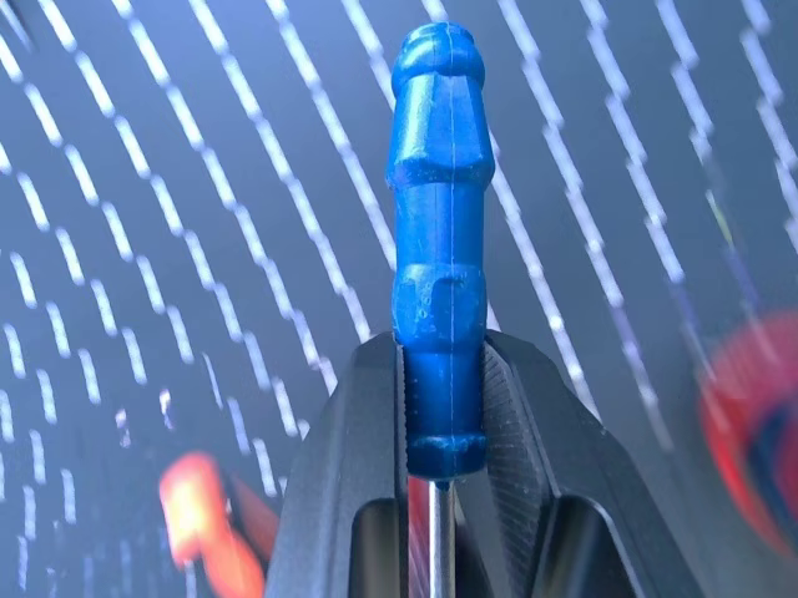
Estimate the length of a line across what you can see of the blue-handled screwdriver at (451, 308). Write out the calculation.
Physical size ≈ 1.8 cm
Edges: (391, 307), (485, 310)
Size in the image = sqrt((485 - 391)^2 + (310 - 307)^2) = 94 px
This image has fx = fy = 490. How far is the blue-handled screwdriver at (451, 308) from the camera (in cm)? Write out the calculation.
Depth = focal length * physical size / size in the image = 490 * 1.8 / 94 = 9.4 cm
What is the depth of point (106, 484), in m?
0.19
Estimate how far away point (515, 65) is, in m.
0.15
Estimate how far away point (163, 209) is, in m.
0.17
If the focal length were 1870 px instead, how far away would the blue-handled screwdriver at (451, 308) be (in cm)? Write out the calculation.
Depth = focal length * physical size / size in the image = 1870 * 1.8 / 94 = 35.8 cm
